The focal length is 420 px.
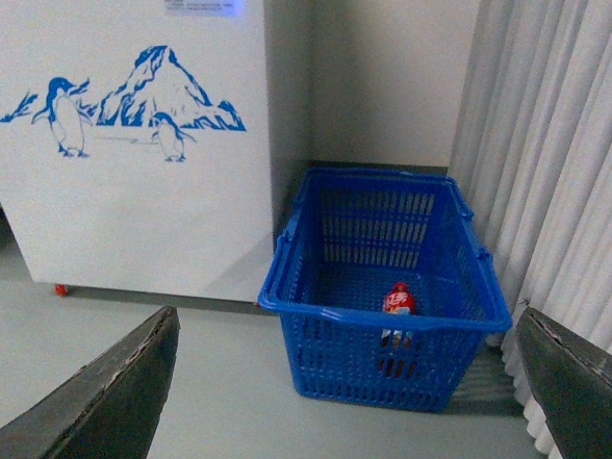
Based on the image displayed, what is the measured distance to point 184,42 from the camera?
58.4 cm

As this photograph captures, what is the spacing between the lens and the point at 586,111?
49.7 centimetres

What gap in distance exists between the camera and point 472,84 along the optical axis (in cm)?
86.0

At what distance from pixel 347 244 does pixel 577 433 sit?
2.946 ft

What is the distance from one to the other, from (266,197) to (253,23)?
27.0cm

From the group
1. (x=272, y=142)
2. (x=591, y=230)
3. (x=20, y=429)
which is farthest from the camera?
(x=272, y=142)

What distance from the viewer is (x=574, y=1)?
51.3cm

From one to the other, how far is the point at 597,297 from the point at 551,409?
19.53 inches

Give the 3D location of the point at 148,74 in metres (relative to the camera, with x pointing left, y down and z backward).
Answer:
(0.232, -0.229, -0.610)

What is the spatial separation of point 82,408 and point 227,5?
1.926 ft

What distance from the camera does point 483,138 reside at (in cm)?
83.0

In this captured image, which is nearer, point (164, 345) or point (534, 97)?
point (164, 345)

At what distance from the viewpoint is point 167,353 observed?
0.306ft

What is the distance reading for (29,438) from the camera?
0.06 meters

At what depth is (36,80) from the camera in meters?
0.63

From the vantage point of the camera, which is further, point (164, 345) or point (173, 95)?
point (173, 95)

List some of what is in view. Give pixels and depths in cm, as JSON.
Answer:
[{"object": "drink", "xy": [396, 303], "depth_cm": 81.5}, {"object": "pale curtain", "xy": [570, 162], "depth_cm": 53.6}, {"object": "blue basket", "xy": [331, 361], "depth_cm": 66.2}]

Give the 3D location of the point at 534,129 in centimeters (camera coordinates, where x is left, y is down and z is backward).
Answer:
(-34.5, -15.1, -61.7)
